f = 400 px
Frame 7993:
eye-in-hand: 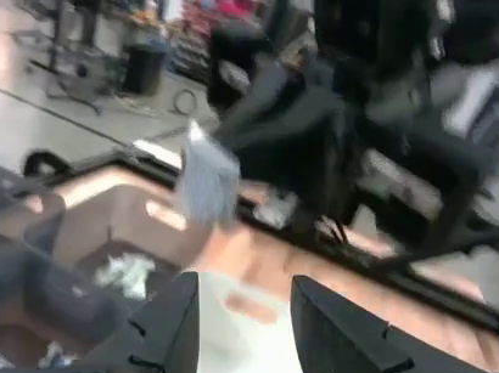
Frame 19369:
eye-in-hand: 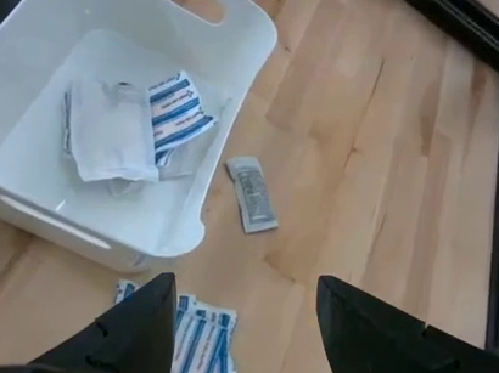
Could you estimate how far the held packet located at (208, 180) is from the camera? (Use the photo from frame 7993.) 18.0 cm.
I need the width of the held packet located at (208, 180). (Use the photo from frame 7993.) 2.8 cm.
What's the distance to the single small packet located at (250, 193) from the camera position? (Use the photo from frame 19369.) 31.2 cm.
